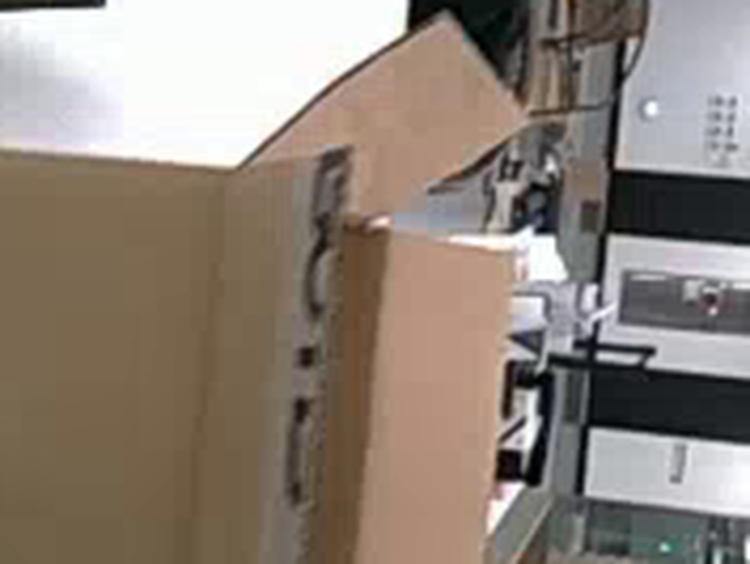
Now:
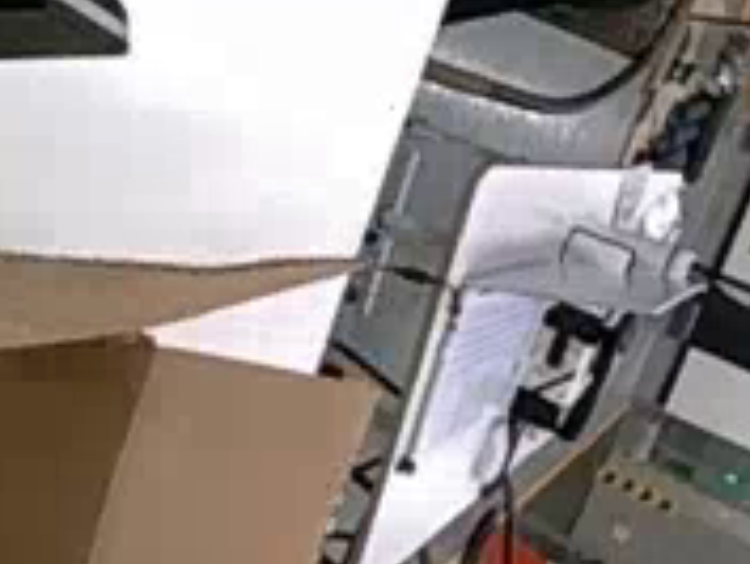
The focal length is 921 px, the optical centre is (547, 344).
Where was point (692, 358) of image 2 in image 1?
[595, 438]
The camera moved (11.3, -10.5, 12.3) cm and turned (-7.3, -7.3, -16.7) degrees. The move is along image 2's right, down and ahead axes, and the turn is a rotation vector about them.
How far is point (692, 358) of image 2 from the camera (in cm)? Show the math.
In image 1: (595, 438)
Lens distortion: small
Corrected for the turn = (595, 438) rotated by (7.3, 7.3, 16.7) degrees = (700, 349)
Shift in y = 349 - 358 = -9 px, too small to triangulate
Estimated depth ~ 998.2 cm
